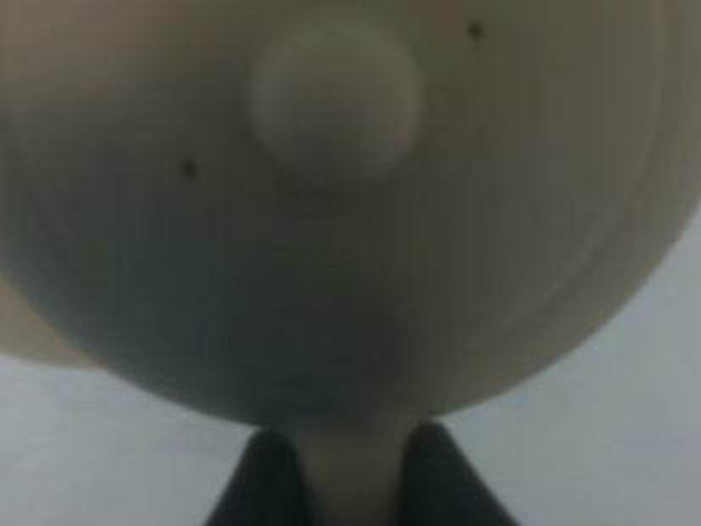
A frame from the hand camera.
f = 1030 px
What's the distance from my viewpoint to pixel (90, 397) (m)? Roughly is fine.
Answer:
Approximately 0.20 m.
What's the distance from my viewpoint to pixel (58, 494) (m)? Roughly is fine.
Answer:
Approximately 0.20 m.
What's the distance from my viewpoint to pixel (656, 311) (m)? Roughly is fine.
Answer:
Approximately 0.20 m.
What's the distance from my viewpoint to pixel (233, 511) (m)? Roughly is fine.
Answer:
Approximately 0.10 m.
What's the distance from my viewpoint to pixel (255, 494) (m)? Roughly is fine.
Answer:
Approximately 0.10 m.
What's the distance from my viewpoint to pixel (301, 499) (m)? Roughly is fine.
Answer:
Approximately 0.11 m.
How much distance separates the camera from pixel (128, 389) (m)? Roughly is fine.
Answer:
Approximately 0.20 m.
